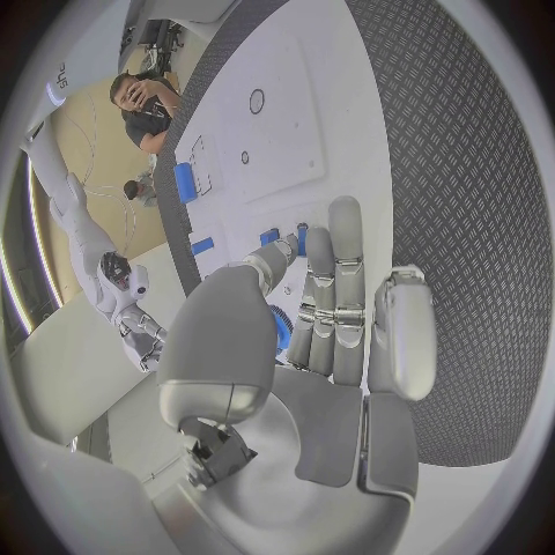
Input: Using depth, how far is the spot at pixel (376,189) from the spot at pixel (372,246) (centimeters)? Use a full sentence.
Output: The vector from the spot at pixel (376,189) to the spot at pixel (372,246) has a length of 3.6 centimeters.
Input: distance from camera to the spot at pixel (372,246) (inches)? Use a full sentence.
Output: Measured from the camera, the spot at pixel (372,246) is 4.4 inches away.
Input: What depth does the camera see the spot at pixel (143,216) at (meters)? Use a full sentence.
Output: Along the camera's viewing axis, the spot at pixel (143,216) is 1.417 meters out.
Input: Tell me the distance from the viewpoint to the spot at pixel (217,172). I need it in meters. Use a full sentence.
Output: In this image, the depth of the spot at pixel (217,172) is roughly 0.190 meters.
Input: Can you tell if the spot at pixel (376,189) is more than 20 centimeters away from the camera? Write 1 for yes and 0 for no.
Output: 0
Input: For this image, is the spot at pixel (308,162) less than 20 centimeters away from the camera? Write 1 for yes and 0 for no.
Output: 1
